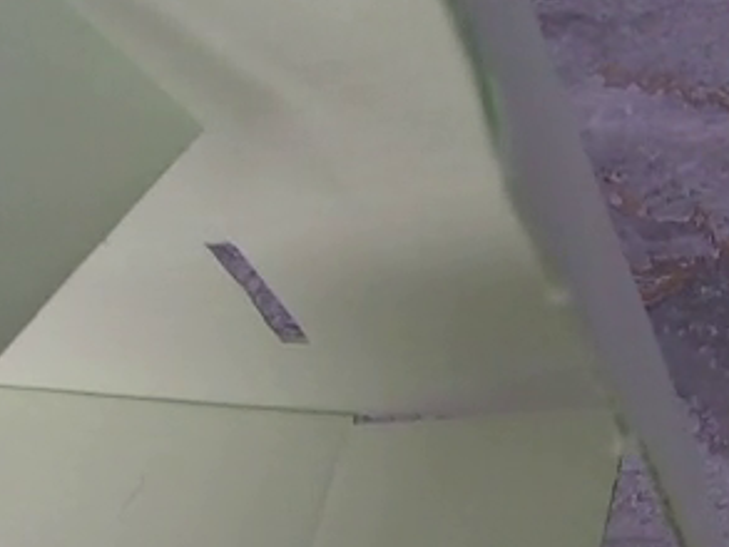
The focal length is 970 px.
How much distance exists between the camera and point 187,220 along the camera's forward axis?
0.371ft

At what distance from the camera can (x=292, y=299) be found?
121mm

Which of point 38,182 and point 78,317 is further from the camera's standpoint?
point 78,317

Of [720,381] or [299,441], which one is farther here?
[720,381]

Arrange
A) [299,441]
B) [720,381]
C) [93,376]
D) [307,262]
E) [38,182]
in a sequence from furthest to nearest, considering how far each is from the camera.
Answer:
[720,381] → [93,376] → [299,441] → [307,262] → [38,182]

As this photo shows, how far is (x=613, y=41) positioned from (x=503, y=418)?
158 mm

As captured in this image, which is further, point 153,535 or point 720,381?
point 720,381

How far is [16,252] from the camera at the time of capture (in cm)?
7.7

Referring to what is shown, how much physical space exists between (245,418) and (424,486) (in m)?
0.036

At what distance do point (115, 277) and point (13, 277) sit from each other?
0.054 m

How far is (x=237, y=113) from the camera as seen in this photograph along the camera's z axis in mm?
94

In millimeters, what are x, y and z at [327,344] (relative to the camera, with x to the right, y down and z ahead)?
(-5, 9, 127)

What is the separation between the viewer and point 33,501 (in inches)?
6.42

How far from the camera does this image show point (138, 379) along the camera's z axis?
0.519ft

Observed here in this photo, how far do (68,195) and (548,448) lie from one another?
0.218ft

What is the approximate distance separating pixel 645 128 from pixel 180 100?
174mm

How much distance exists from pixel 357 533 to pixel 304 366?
0.024 metres

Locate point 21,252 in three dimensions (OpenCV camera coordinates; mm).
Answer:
(-28, -2, 78)

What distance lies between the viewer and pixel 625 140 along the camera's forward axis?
246mm

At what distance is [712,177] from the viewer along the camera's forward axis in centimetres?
23.3

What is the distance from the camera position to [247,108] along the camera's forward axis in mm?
93

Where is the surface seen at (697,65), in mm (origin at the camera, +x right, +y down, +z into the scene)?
(78, -48, 245)

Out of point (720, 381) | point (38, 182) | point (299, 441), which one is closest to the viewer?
point (38, 182)
